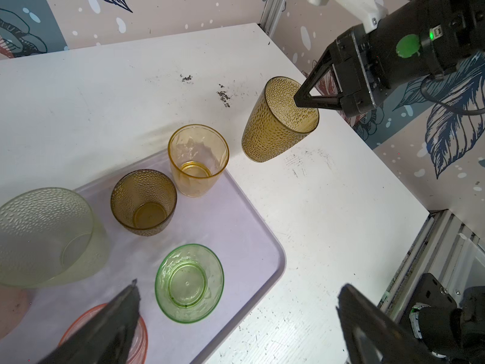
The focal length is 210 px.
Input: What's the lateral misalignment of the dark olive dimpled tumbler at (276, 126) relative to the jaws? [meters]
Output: right: 0.047 meters
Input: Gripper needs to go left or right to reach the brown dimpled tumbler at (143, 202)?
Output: left
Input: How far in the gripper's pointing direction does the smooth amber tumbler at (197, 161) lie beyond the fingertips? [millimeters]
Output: 281 millimeters
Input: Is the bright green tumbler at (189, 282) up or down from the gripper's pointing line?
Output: down
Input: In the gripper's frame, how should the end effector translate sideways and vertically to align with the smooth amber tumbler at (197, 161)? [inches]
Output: left: 2.7 inches, then down: 2.1 inches
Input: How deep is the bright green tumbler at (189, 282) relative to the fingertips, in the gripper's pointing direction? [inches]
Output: 5.3 inches
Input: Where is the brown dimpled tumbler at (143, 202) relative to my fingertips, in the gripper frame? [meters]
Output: left: 0.141 meters, then down: 0.084 meters, then forward: 0.203 meters
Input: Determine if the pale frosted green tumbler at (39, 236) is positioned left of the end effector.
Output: yes
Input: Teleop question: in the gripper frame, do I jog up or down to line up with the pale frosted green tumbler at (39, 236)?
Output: down
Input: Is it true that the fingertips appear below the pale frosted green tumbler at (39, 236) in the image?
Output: yes
